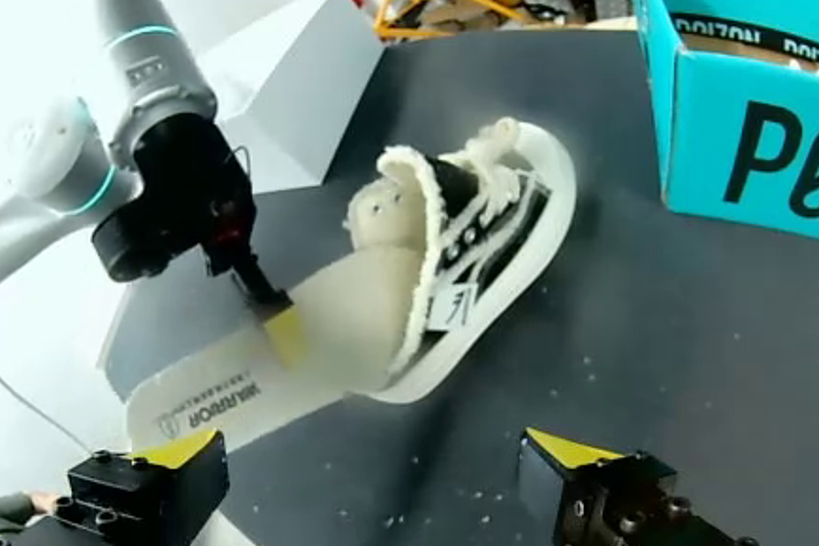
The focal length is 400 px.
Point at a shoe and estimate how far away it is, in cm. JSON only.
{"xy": [482, 209], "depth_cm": 24.8}
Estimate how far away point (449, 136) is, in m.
0.404
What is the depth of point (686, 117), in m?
0.167
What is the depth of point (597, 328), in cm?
25.5
